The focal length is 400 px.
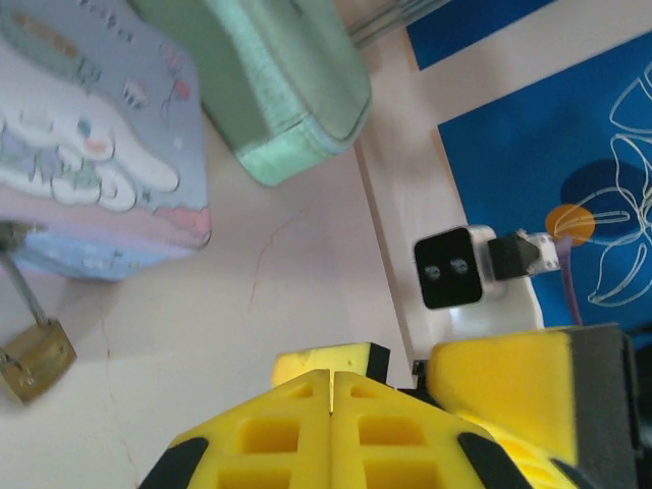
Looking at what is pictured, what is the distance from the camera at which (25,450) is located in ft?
0.581

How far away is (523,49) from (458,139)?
166mm

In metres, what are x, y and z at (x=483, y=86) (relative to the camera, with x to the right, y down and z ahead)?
(0.257, -0.259, 0.654)

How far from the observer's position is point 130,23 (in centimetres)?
20.9

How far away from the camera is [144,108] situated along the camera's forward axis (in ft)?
0.653

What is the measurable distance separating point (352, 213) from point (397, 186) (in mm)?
165

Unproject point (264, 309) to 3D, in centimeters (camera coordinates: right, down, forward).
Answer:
(-5.4, 5.6, 34.7)

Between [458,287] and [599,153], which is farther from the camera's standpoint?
[599,153]

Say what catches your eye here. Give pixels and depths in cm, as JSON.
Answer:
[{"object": "tin", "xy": [92, 163], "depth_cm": 16.6}, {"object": "padlock", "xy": [36, 357], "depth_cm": 17.4}]

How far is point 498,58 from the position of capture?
0.647 meters

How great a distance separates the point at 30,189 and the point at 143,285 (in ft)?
0.396

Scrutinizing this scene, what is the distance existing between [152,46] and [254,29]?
0.391 feet

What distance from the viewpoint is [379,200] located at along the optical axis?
2.360 feet

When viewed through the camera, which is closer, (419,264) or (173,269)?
(419,264)

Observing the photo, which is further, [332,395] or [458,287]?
[458,287]

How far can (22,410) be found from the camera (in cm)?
18.1

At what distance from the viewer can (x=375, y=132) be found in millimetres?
740

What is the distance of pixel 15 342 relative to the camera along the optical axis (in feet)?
0.568
